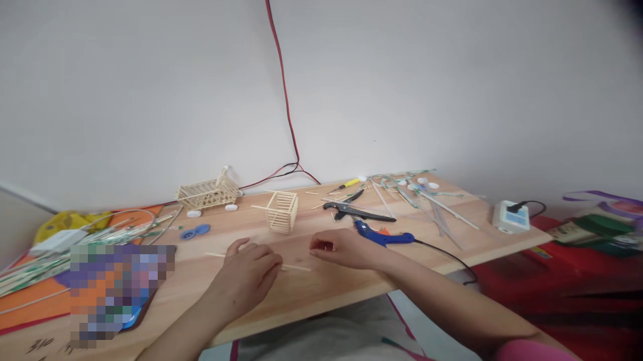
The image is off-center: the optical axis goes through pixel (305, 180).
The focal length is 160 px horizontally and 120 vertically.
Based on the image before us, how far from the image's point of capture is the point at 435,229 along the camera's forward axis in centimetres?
40.9

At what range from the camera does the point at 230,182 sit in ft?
1.487

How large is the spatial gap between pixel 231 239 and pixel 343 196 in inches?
13.59

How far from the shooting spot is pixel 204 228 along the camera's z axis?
410mm

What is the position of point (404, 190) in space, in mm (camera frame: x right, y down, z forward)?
(335, 46, 537)

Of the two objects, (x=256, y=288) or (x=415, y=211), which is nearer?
(x=256, y=288)

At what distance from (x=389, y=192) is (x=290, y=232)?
36.5cm

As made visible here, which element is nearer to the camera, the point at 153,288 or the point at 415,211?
the point at 153,288

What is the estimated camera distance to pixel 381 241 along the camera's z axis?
1.178 ft

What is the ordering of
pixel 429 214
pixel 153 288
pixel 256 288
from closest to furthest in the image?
pixel 256 288, pixel 153 288, pixel 429 214

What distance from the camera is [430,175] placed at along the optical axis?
61.6cm

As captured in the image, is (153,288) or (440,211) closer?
(153,288)

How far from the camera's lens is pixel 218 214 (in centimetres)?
45.5

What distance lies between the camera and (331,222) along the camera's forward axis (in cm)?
42.9

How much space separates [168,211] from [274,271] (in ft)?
1.355

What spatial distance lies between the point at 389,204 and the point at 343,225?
0.180 meters

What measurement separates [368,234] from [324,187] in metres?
0.238

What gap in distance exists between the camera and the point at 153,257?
32.5 centimetres

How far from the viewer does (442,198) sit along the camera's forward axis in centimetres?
51.3

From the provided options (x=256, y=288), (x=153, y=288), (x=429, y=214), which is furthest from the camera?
(x=429, y=214)

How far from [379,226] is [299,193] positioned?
0.857 ft

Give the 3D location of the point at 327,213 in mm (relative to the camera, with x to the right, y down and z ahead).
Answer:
(62, 126, 454)

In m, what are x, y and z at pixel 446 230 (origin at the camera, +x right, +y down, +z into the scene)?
(0.363, 0.169, 0.408)
